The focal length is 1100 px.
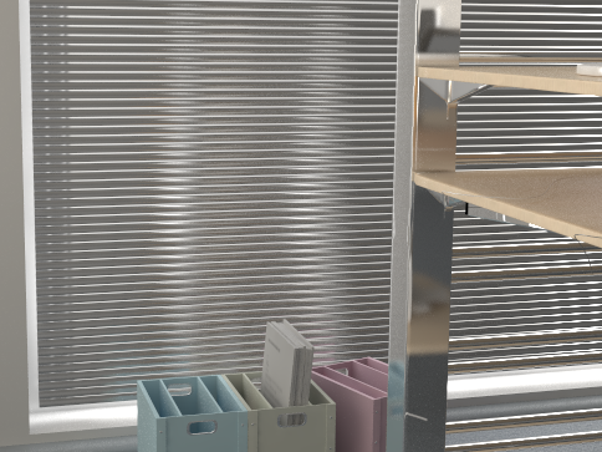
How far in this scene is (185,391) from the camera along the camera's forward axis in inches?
102

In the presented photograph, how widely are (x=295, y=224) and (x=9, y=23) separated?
2.63ft

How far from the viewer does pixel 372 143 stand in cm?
263

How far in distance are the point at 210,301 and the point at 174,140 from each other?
1.28 feet

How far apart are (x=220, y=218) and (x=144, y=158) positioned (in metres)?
0.23

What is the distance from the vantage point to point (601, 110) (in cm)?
280

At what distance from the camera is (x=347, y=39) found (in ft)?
8.43

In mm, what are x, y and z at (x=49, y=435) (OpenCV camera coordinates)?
(-562, 466, 2449)

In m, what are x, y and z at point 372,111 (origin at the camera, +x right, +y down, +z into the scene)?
(0.17, -0.27, 2.62)

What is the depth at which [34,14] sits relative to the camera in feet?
7.71

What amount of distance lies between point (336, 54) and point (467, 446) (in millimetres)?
1092

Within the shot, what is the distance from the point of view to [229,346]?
8.58ft

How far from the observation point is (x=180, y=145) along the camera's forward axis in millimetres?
2496

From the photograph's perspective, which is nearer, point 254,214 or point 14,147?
point 14,147

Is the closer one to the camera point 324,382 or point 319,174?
point 324,382

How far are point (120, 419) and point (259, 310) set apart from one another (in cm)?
41

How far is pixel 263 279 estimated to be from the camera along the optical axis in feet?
8.56

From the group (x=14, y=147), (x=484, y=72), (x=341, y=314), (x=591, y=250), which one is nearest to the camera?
(x=484, y=72)

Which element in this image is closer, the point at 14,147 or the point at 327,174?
the point at 14,147

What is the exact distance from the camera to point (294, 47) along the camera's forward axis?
2537 millimetres

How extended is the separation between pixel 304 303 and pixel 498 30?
2.65ft

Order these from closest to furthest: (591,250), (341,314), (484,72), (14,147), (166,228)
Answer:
1. (484,72)
2. (591,250)
3. (14,147)
4. (166,228)
5. (341,314)

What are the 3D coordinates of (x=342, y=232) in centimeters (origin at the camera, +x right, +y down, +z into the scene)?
(10, 1, 265)
